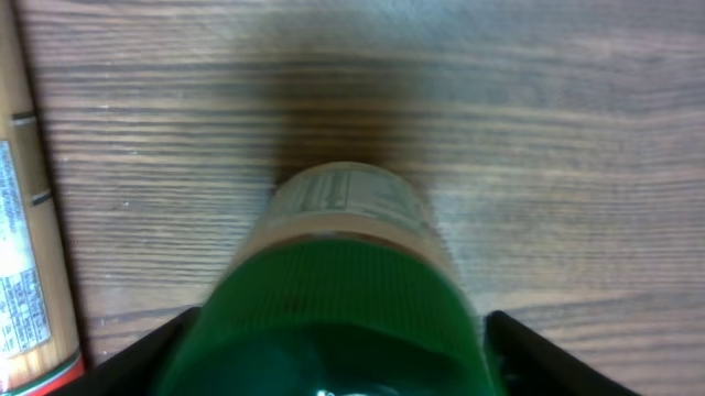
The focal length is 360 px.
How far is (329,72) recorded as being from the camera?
0.118 m

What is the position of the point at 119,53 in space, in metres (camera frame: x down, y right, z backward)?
(-0.048, -0.077, -0.119)

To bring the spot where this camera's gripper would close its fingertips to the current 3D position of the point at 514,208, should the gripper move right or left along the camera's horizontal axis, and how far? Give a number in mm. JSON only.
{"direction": "right", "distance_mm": 62}

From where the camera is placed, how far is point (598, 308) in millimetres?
146

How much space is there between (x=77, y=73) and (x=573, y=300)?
0.205 m

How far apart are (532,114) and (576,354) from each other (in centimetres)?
11.0

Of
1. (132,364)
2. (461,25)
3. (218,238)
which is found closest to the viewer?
(132,364)

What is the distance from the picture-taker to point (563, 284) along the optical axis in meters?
0.143

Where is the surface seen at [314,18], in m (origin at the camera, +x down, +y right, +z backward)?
(-0.057, -0.011, -0.113)

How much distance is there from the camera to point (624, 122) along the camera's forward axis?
4.74 inches

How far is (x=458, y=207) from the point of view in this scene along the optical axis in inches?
5.25

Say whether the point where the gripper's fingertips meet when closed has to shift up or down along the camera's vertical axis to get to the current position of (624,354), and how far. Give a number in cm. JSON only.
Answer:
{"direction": "down", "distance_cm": 3.4}

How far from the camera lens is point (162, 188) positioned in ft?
0.443

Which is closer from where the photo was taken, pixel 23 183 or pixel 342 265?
pixel 342 265

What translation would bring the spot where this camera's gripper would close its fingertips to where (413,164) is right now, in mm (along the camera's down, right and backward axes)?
(-46, 23, -34)

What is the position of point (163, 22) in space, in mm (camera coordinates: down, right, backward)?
(-57, -60, -115)

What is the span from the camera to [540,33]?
11.2 centimetres

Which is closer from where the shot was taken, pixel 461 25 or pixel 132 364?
pixel 132 364

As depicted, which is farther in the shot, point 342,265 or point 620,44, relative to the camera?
point 620,44

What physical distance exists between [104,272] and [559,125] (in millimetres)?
186

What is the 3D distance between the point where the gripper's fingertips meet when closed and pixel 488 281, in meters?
0.075

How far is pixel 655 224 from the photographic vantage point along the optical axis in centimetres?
13.3

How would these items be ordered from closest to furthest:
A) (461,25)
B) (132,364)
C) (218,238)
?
1. (132,364)
2. (461,25)
3. (218,238)

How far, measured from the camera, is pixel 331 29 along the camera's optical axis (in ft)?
0.373

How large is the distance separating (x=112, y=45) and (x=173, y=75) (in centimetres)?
2.1

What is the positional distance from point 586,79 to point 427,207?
2.63 inches

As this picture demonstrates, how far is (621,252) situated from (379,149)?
103mm
